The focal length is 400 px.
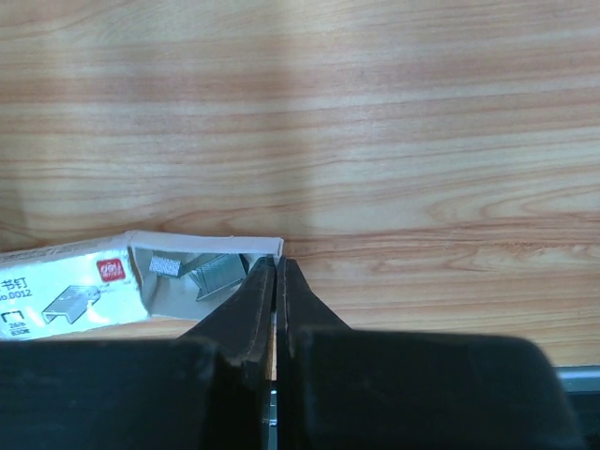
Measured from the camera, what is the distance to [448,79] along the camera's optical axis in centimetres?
13.7

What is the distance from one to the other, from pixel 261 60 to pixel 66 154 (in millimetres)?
77

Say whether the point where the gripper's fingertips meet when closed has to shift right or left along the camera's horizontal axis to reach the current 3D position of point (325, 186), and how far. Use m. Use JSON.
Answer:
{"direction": "right", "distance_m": 0.024}

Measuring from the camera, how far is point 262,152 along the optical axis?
142 millimetres

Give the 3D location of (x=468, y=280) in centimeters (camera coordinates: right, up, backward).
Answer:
(6.7, -2.2, -16.5)

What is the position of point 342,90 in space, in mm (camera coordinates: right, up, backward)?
(14, 45, -136)

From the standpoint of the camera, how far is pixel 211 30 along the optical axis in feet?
0.42

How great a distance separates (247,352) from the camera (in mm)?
69

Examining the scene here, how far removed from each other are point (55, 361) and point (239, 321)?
0.189ft

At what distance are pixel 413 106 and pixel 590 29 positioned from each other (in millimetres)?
59

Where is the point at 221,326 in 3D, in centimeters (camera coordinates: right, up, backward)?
(-1.7, -2.2, -8.5)

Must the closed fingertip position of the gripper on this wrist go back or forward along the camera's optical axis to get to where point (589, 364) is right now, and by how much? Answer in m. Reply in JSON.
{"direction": "forward", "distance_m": 0.034}

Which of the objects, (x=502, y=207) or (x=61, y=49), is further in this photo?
(x=502, y=207)

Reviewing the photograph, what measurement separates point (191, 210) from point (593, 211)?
15.1cm

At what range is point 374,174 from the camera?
0.15 metres

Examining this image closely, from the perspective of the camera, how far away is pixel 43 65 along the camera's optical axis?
0.13m

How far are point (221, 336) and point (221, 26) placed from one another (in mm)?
98

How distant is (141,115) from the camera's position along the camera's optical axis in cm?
13.5

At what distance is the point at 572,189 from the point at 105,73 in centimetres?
17.1

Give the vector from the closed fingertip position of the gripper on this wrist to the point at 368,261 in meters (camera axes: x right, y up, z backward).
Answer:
(0.042, 0.003, -0.010)

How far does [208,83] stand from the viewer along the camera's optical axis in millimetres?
132

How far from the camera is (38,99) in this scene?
0.13m

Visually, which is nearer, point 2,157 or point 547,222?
point 2,157

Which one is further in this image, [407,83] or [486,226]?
[486,226]

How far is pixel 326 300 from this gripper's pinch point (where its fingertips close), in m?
0.03
